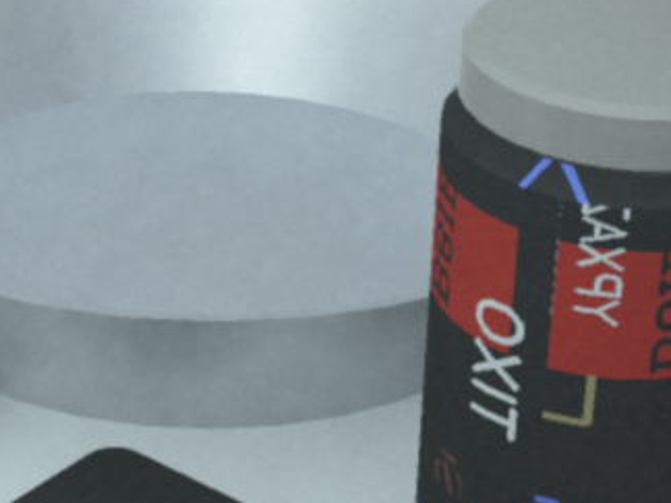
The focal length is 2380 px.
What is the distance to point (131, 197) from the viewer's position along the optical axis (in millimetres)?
688

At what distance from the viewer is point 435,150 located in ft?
2.375

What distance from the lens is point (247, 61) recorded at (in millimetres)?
754

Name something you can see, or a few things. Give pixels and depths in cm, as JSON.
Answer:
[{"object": "jar", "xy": [607, 301], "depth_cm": 47.7}, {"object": "pan", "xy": [143, 172], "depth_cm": 70.3}]

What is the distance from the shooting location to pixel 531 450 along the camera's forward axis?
49.9cm

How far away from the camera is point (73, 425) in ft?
1.936

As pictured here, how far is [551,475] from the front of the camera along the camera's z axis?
50.0cm
